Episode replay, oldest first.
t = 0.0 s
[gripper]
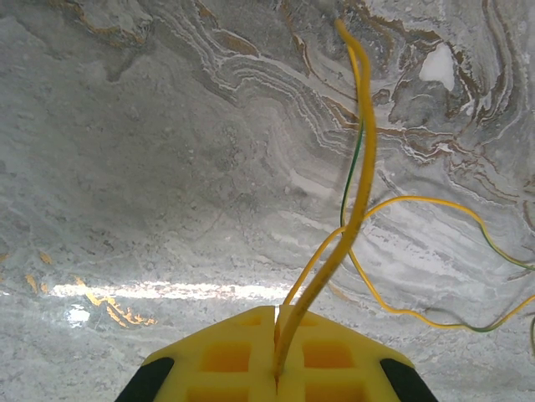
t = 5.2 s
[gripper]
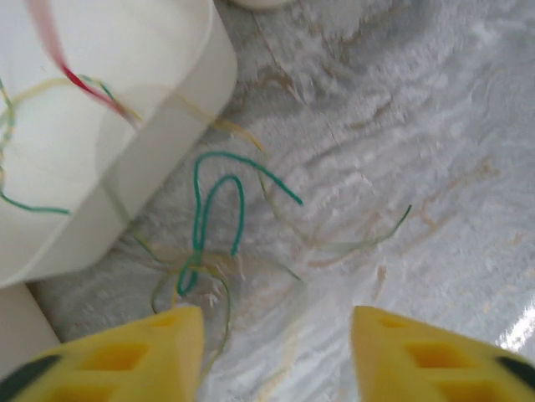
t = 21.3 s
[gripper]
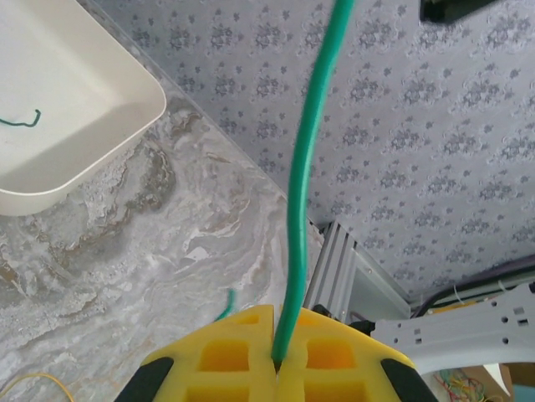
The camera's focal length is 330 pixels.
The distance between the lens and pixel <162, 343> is 38.8 centimeters.
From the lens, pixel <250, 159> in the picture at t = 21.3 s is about 71.4 centimeters away.
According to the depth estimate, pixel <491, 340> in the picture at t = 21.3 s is 31.0 centimeters from the camera.
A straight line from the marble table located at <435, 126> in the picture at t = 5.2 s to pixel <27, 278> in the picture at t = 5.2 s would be 29.1 centimeters long.
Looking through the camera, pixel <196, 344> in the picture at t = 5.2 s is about 9.0 centimeters away.
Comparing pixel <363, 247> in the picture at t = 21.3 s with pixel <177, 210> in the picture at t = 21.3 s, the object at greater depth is pixel <363, 247> in the picture at t = 21.3 s.
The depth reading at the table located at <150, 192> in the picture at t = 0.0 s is 11.5 centimeters.
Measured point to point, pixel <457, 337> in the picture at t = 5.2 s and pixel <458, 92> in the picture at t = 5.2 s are 21.1 centimeters apart.
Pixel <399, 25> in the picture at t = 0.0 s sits 13.4 centimeters from the camera.
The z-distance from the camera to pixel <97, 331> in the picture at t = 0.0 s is 12.0 centimeters.
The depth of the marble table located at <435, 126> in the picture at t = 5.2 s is 23.0 centimeters.
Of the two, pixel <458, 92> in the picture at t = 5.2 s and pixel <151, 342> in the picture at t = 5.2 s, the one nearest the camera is pixel <151, 342> in the picture at t = 5.2 s.
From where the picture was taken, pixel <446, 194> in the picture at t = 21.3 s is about 61.6 centimeters away.
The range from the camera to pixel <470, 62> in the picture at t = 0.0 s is 15.1 centimeters.
